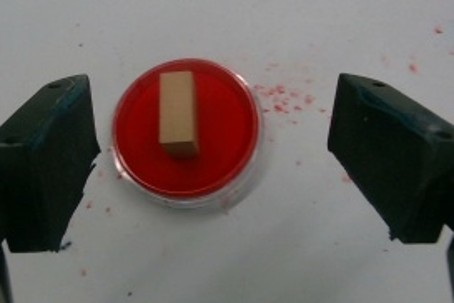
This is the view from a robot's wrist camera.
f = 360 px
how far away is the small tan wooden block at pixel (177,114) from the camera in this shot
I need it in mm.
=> That's 162 millimetres.
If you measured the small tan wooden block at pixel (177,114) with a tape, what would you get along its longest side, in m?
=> Approximately 0.040 metres.
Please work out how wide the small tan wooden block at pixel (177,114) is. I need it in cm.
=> Around 1.7 centimetres, I'd say.
